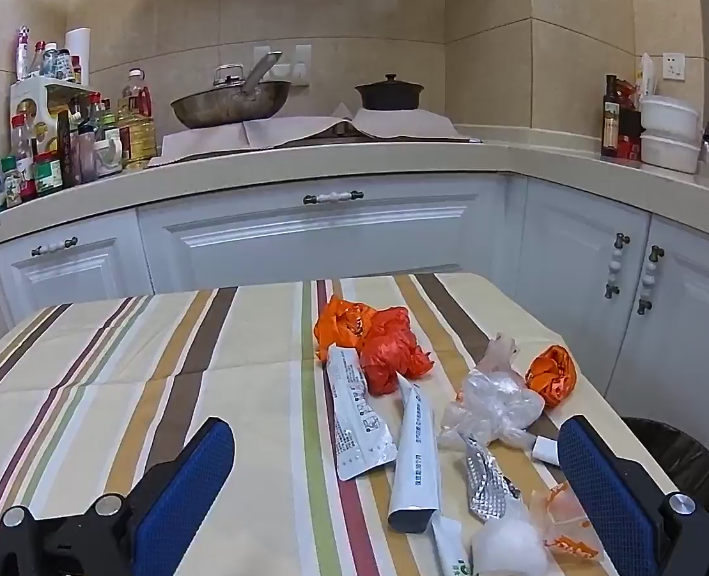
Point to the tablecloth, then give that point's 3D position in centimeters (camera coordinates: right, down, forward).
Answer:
(243, 537), at (-7.1, 14.7, 19.5)

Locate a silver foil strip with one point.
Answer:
[485, 486]

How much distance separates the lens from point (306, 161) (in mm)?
710

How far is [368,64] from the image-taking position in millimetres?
1184

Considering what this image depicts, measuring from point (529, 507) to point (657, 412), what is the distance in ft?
1.663

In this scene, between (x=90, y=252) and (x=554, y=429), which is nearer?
(x=554, y=429)

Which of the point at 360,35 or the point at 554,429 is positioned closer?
the point at 554,429

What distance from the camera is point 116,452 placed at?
25.7cm

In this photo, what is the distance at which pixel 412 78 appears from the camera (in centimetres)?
123.8

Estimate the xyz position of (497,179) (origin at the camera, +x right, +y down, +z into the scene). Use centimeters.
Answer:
(32.0, -25.2, 83.9)

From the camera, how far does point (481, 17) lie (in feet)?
3.172

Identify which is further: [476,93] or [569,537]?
[476,93]

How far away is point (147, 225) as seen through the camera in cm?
68.7

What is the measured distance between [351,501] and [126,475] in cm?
17.0

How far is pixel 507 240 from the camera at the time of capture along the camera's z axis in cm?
88.7

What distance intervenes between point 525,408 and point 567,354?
72 mm

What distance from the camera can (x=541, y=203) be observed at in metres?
0.756

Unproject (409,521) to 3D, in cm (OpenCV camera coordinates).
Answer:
(2.8, 12.8, 18.8)

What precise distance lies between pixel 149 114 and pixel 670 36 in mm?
1495
